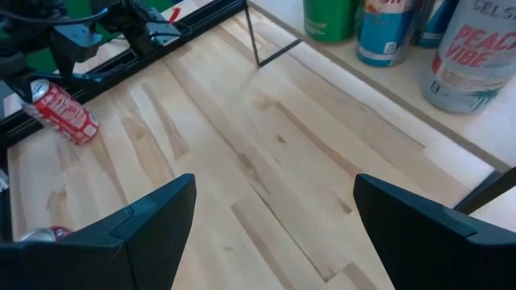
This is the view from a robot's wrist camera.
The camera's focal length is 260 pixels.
In the camera's view, which way would the blue can near (425, 37) need to slide to line up with the green can near (332, 15): right or left? Return JSON. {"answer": "left"}
Horizontally in the camera view, the space between the blue can near (425, 37) and the green can near (332, 15) lies on which side of the green can near (332, 15), left or right? Return JSON. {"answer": "right"}
